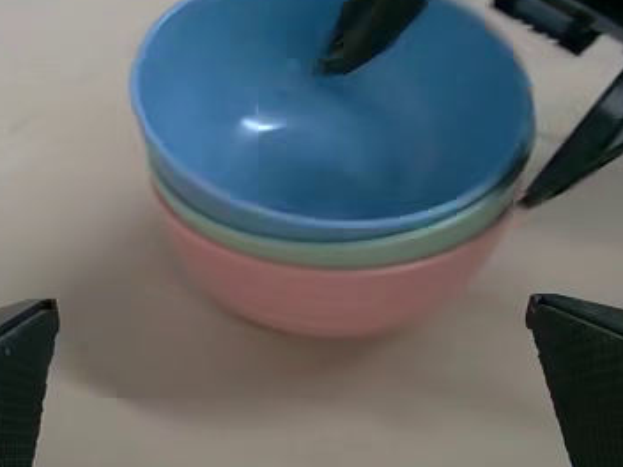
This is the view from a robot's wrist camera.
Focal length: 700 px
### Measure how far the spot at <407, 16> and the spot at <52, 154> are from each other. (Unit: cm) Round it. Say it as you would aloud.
Twenty-one centimetres

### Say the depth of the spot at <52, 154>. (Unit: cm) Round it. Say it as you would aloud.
Thirty-six centimetres

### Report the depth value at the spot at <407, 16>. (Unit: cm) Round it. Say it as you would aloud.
Twenty-five centimetres

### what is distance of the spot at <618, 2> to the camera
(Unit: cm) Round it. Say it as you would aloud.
Twenty-two centimetres

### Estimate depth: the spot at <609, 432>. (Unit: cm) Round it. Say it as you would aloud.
Nine centimetres

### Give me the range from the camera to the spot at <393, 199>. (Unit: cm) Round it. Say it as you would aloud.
Twenty-eight centimetres

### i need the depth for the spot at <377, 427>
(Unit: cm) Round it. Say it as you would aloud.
Twenty-three centimetres

